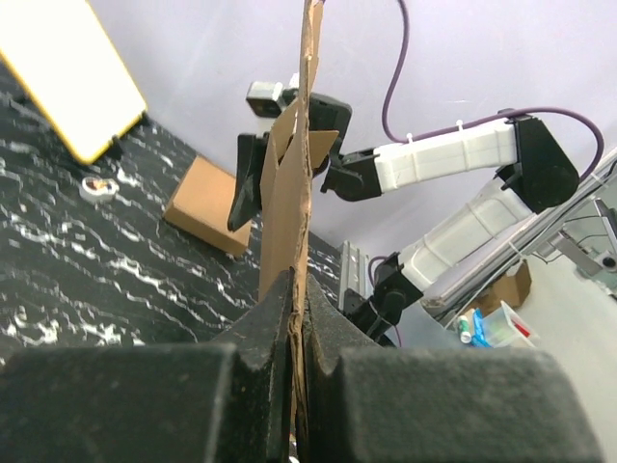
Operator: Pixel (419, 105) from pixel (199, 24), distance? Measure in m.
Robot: 0.470 meters
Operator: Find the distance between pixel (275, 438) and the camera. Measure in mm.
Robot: 64 millimeters
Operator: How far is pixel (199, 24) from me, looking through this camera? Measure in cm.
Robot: 74.7 centimeters
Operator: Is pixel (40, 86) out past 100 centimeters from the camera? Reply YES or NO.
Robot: NO
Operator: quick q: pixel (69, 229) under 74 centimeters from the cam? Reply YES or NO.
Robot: YES
